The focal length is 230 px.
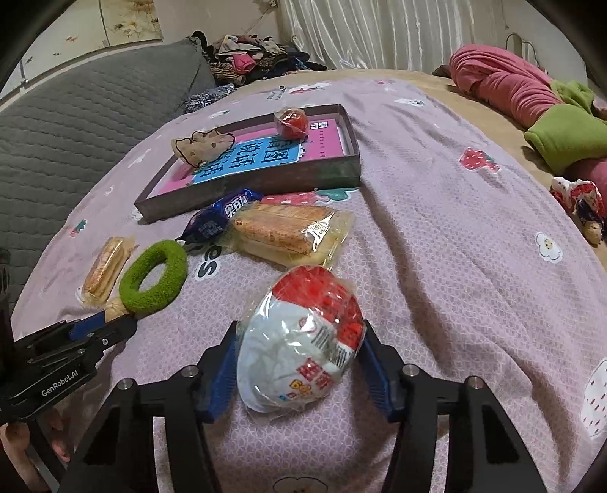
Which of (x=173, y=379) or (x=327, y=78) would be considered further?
(x=327, y=78)

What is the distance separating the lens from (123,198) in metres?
0.347

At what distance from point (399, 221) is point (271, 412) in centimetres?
14.6

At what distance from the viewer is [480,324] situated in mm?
103

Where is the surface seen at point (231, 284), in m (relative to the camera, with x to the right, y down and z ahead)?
(-0.050, 0.014, 0.162)

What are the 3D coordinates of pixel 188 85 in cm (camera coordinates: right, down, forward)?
(-67.1, -106.5, 95.2)

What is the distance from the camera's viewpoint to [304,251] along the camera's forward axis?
145mm

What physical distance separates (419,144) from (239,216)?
0.261 meters

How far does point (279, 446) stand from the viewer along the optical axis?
0.088 m

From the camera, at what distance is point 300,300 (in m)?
0.095

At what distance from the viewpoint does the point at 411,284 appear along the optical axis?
128 millimetres

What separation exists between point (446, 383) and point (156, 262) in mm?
243

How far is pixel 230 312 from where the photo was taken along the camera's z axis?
0.145 meters

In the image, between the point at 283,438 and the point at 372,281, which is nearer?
the point at 283,438

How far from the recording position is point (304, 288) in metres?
0.100

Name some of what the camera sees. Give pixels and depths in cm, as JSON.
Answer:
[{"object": "wrapped red-and-white egg toy", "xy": [301, 339], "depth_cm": 8.7}, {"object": "blue snack packet", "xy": [220, 220], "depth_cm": 17.5}, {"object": "shallow box", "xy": [265, 182], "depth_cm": 23.5}, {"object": "wrapped sandwich cake", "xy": [288, 231], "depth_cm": 14.5}, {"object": "small red wrapped ball", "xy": [291, 121], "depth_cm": 28.5}, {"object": "beige scrunchie", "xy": [202, 146], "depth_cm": 31.0}]

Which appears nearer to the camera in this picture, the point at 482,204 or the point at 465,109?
the point at 482,204

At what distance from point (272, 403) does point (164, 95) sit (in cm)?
135.8
